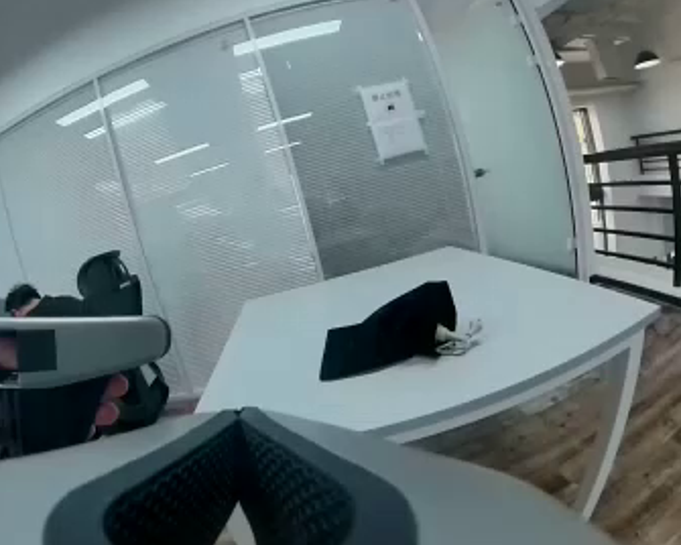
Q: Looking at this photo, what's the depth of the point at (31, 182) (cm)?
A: 141
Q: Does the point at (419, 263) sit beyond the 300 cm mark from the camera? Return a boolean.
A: false
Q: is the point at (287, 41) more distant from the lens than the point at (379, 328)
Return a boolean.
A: true
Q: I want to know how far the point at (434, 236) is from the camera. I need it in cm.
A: 200
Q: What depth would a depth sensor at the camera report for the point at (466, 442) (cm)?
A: 131
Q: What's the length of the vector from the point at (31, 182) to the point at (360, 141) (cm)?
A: 230
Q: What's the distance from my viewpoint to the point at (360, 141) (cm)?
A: 181
